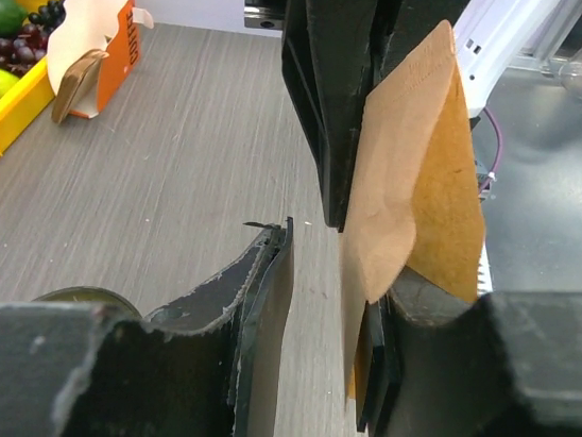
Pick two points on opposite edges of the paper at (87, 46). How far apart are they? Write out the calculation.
True span ≈ 11.4 cm
Edge pixels: (54, 32), (134, 66)
Span in the image = sqrt((134 - 54)^2 + (66 - 32)^2) = 87 px
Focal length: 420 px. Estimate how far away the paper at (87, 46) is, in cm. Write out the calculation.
Depth = focal length * true span / span in the image = 420 * 11.4 / 87 = 55.0 cm
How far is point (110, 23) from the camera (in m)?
0.544
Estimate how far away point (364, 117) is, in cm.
13.7
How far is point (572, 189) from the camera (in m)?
0.597
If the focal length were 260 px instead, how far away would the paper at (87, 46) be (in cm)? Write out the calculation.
Depth = focal length * true span / span in the image = 260 * 11.4 / 87 = 34.1 cm
